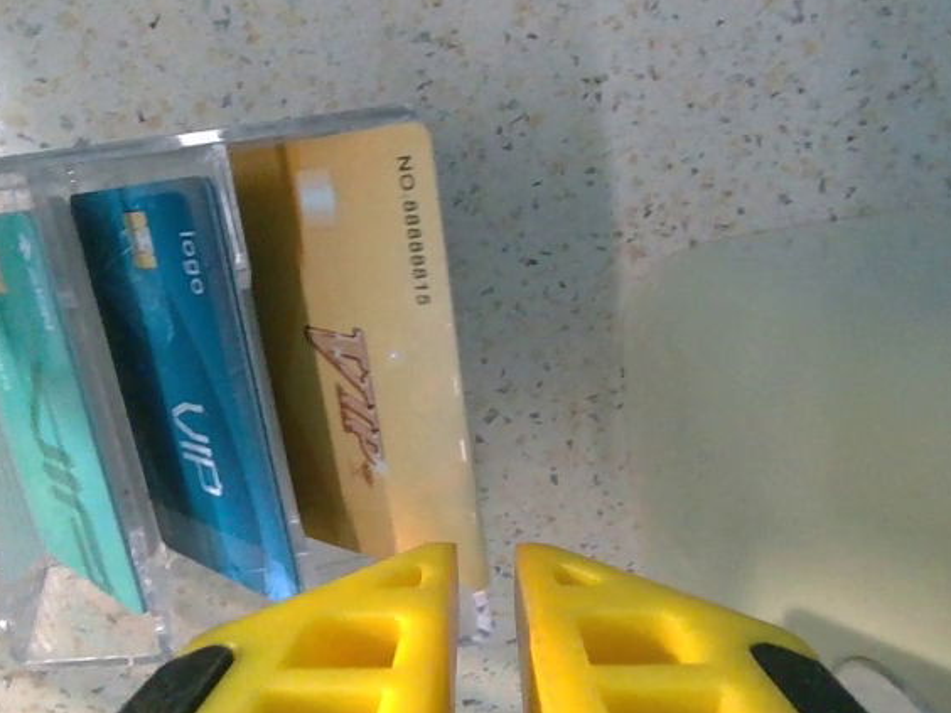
In an unmirrored copy of the camera image, which side of the gold card located at <366, 358> would the credit cards located at <189, 375> appear on: left or right?
(A) left (B) right
A
Looking from the camera, where would a wedge on the gold card located at <366, 358> stop it from drifting sideways into the credit cards located at <189, 375>, left or right?
(A) right (B) left
B
